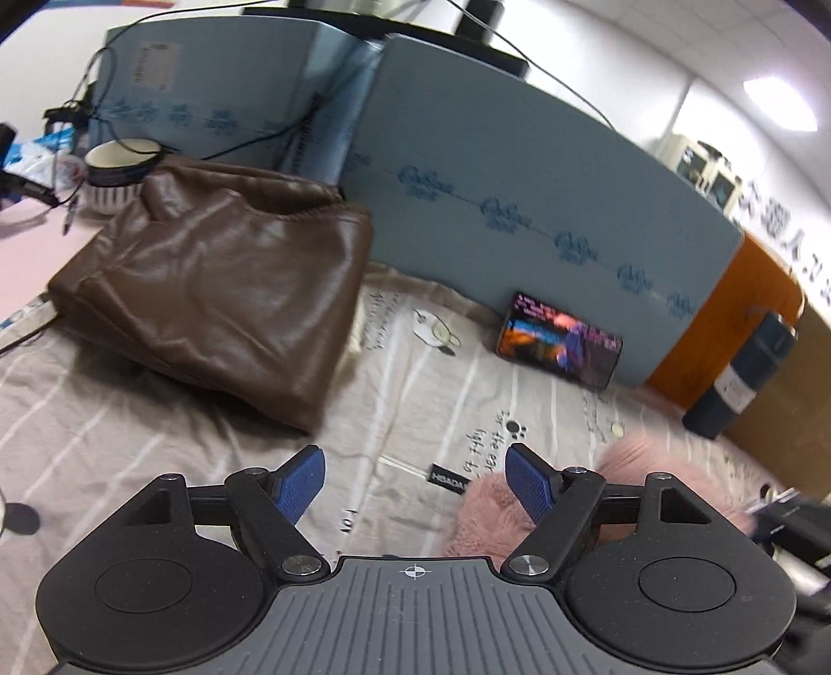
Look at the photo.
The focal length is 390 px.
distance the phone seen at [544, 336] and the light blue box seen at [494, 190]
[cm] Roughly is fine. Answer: 17 centimetres.
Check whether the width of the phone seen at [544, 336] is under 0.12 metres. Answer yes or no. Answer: Yes.
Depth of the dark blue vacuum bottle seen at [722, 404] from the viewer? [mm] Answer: 418 millimetres.
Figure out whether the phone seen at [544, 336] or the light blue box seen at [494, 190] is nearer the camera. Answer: The light blue box.
